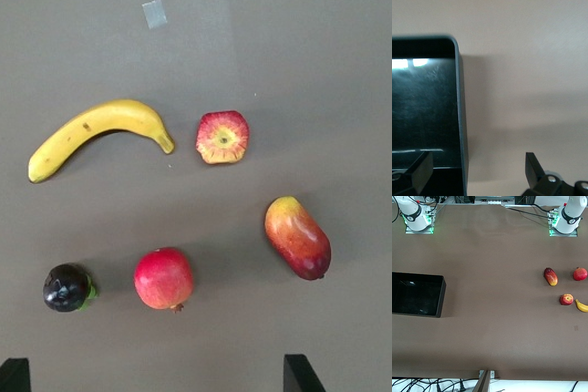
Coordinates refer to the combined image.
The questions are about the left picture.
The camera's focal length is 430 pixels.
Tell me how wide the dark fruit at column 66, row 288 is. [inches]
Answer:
2.4
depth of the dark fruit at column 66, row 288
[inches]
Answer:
21.7
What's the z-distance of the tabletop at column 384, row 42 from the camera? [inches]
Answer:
21.4
